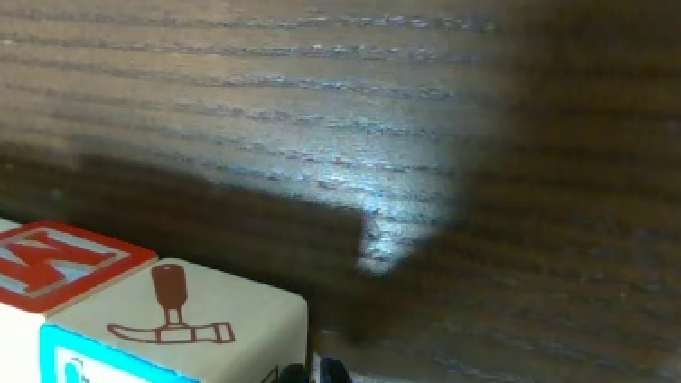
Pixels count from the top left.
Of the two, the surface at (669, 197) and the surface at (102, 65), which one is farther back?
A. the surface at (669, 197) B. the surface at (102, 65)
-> B
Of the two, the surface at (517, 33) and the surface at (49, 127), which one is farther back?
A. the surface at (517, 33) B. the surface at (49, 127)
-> B
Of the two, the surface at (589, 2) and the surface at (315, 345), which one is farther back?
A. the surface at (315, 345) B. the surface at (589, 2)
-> A
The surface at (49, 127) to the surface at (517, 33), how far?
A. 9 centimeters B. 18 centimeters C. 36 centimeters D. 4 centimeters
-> A
